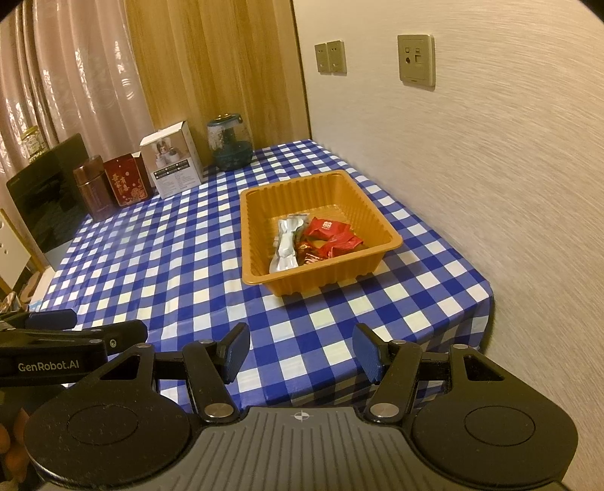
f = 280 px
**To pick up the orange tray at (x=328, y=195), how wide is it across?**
roughly 21.1 centimetres

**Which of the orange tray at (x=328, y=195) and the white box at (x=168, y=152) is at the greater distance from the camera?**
the white box

